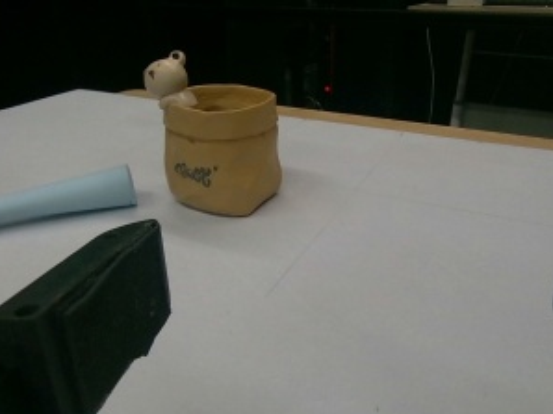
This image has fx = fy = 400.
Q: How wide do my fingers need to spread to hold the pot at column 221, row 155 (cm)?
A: 7.6 centimeters
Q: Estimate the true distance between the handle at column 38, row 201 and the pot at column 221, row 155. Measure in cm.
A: 13.7 centimeters
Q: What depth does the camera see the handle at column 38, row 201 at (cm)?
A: 27.9 centimeters
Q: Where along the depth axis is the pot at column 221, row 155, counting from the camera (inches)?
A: 10.3 inches
